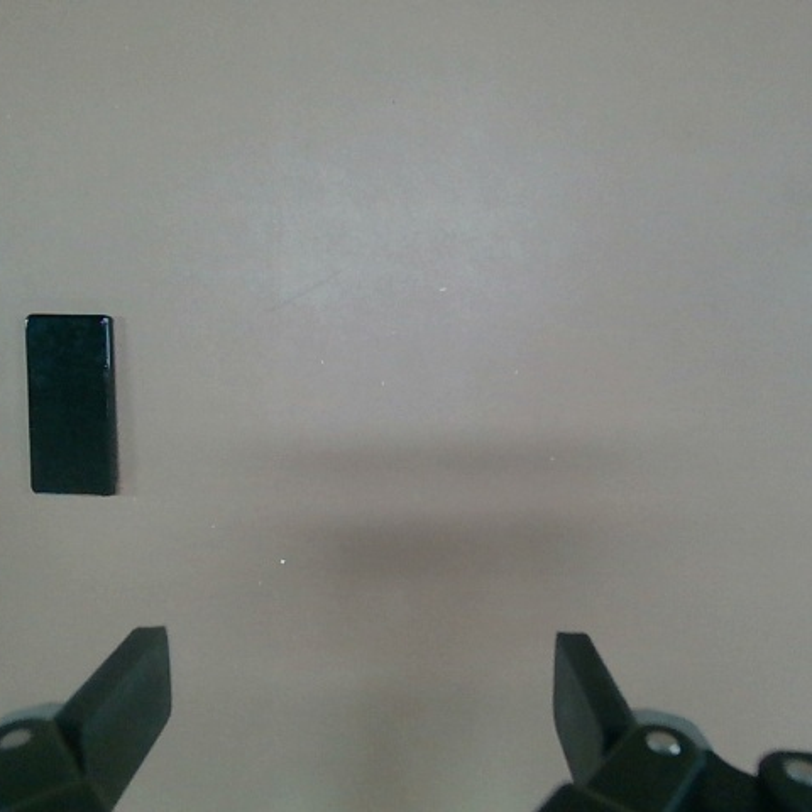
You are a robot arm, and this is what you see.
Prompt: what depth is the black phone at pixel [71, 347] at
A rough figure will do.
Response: 0.56 metres

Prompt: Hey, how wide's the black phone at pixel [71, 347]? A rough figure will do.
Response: 0.07 metres

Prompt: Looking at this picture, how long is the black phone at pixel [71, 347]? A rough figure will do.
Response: 0.15 metres

